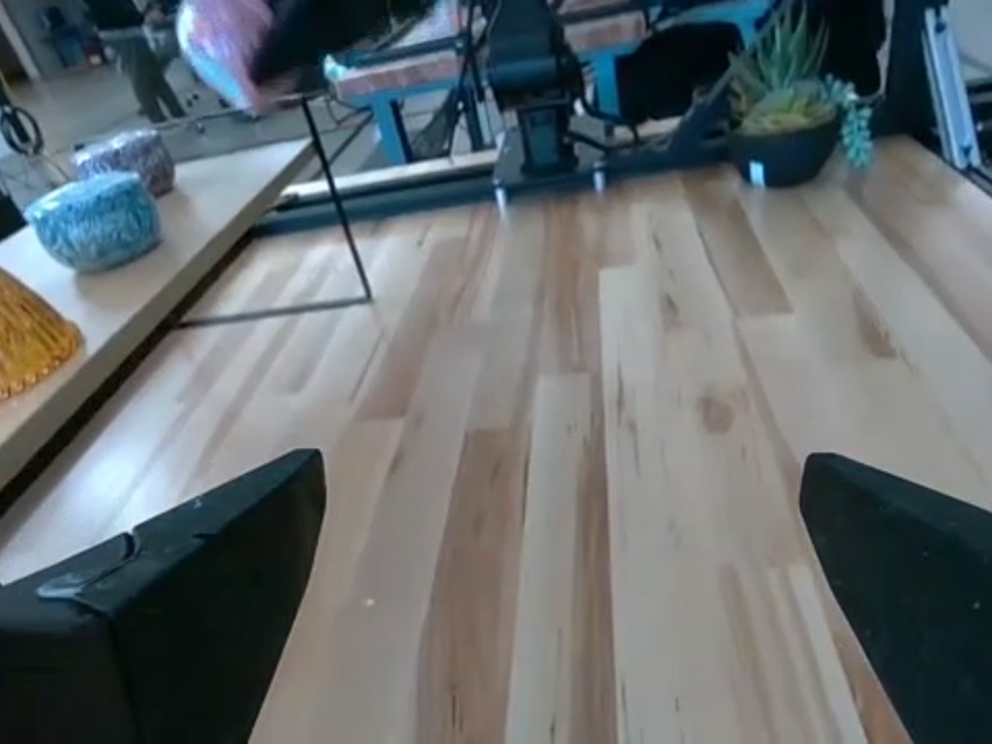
What would you say the width of the pale blue patterned holder seen at <94, 220> is? (Unit: centimetres)
=> 6.1 centimetres.
What depth would a depth sensor at the camera report for the pale blue patterned holder seen at <94, 220>? (Unit: centimetres)
=> 35.2 centimetres.
